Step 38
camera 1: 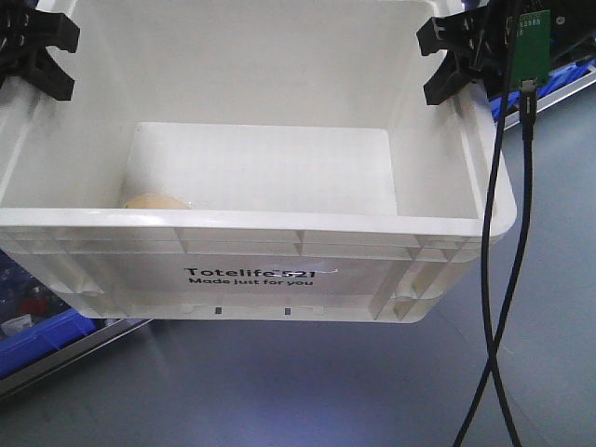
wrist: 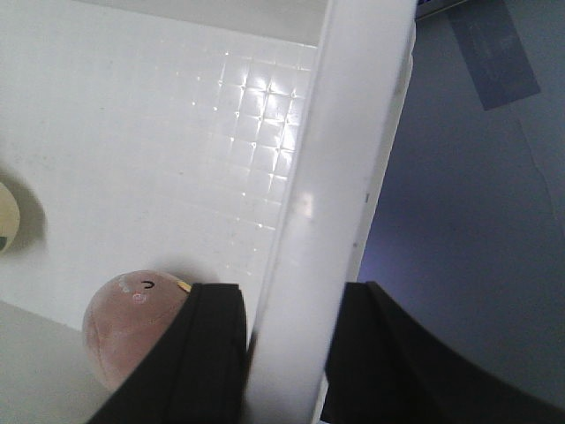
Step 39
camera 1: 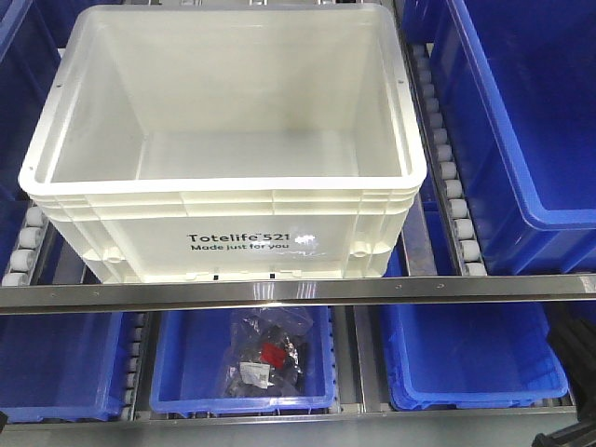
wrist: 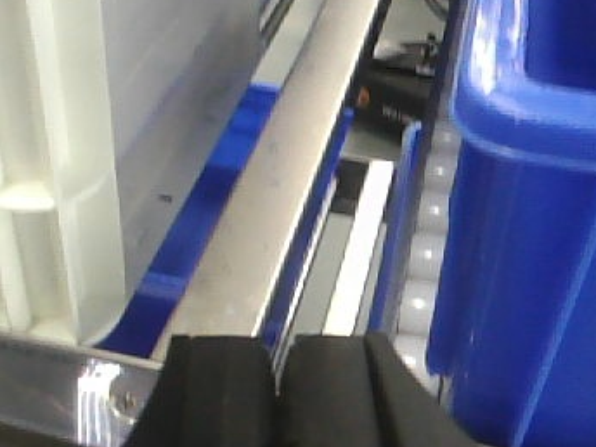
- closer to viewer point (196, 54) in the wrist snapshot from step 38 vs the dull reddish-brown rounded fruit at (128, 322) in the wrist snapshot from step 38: dull reddish-brown rounded fruit at (128, 322) in the wrist snapshot from step 38
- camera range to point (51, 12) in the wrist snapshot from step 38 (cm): 35.2
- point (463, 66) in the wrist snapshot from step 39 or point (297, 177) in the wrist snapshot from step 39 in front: point (463, 66) in the wrist snapshot from step 39
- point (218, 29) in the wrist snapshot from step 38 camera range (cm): 31.9
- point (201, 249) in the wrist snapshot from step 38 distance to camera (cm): 33.7
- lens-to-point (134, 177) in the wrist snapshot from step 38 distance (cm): 34.6
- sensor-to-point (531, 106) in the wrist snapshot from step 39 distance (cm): 21.1
